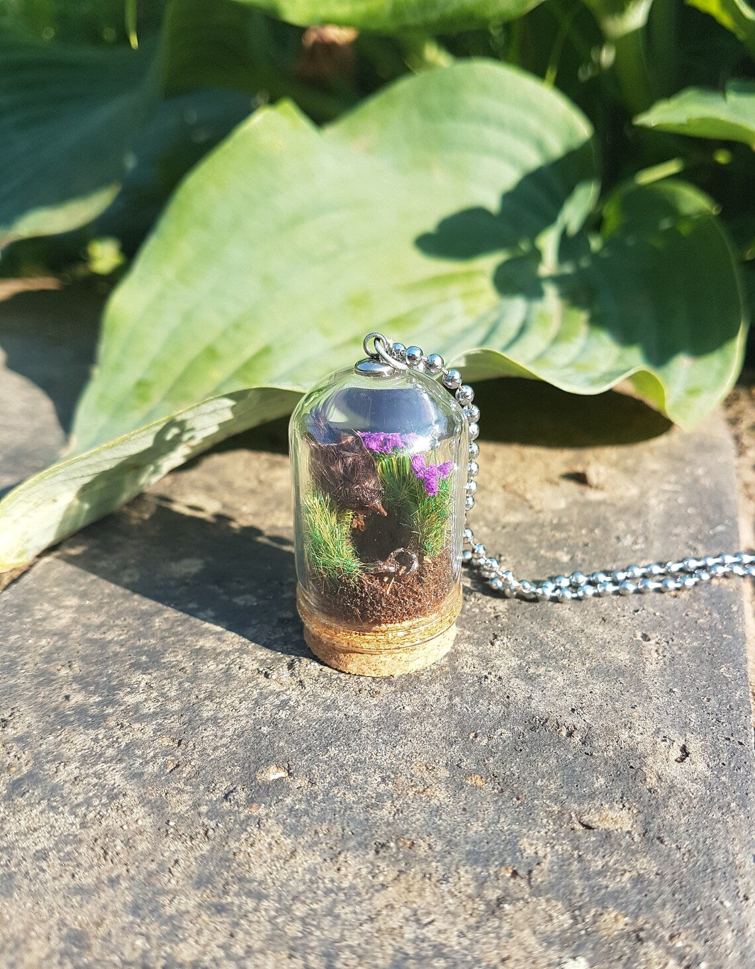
Estimate the physical length of the glass bell jar pendant @ [380, 514] from the picture.
A) 4.1 centimetres
B) 8.1 centimetres
=> A
What's the length of the vector from the glass bell jar pendant @ [380, 514] to the cork stopper @ [382, 640]?
=> 1.5 centimetres
Give the depth of the glass bell jar pendant @ [380, 514] relative to the camera.
A) 16.7 centimetres
B) 34.5 centimetres
=> A
I'd like to know the width of the glass bell jar pendant @ [380, 514].
A) 4.2 centimetres
B) 8.8 centimetres
C) 2.0 centimetres
D) 1.0 centimetres
=> C
From the camera, how far is the cork stopper @ [382, 640]?
A) 16.8 centimetres
B) 8.6 centimetres
C) 32.7 centimetres
=> A
Report the longest visible dimension of the cork stopper @ [382, 640].
=> 1.8 centimetres
